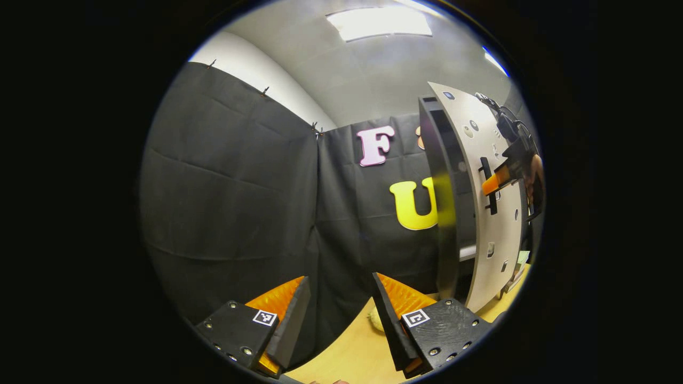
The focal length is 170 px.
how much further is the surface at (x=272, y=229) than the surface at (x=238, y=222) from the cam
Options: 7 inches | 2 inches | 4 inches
7 inches
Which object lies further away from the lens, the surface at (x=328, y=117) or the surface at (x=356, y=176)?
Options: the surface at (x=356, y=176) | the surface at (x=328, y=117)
the surface at (x=328, y=117)
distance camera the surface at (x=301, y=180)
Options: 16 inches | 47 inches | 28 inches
47 inches
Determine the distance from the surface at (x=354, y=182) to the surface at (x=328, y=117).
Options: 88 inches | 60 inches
88 inches
